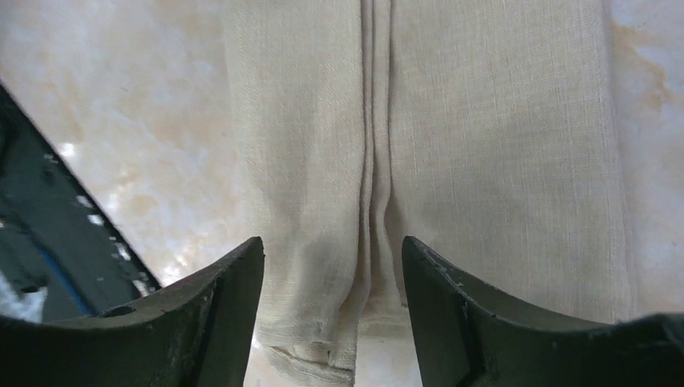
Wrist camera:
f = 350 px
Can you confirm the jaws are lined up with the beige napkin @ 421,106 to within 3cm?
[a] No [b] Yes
a
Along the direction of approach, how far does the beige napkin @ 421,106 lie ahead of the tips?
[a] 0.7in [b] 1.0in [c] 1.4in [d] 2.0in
d
